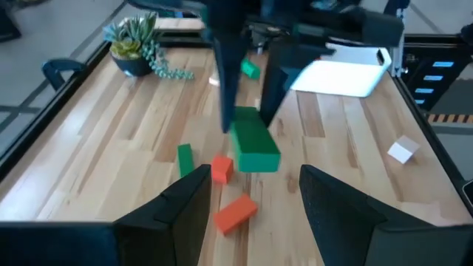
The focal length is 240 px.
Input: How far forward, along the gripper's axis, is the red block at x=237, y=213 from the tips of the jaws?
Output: approximately 7.2 inches
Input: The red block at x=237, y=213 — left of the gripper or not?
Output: yes
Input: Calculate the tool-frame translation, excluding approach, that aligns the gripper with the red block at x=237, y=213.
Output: 0.4 inches left / 6.4 inches down
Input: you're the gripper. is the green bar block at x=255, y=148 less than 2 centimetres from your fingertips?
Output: no
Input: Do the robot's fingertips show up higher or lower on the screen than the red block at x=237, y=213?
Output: higher
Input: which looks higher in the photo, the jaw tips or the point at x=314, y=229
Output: the jaw tips
